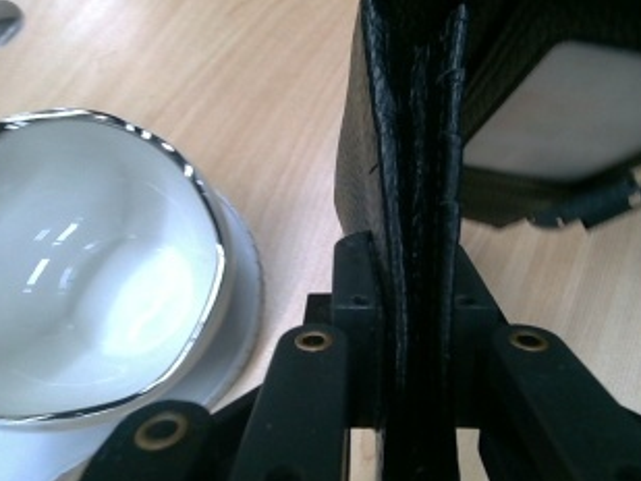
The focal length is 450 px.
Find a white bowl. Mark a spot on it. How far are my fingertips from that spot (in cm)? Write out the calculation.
Where the fingertips would meet: pixel (389, 270), depth ~ 11.2 cm
White bowl: pixel (75, 237), depth ~ 24.4 cm
Ahead = object depth - fingertip depth = 24.4 - 11.2 = 13.2 cm
Right of the fingertips ~ -15.9 cm
Down from the fingertips ~ -1.0 cm
Distance = sqrt(ahead**2 + right**2 + down**2) = sqrt(13.2**2 + (-15.9)**2 + (-1.0)**2) = 20.7 cm
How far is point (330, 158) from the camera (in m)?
0.299
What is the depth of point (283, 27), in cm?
33.6
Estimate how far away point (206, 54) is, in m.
0.325
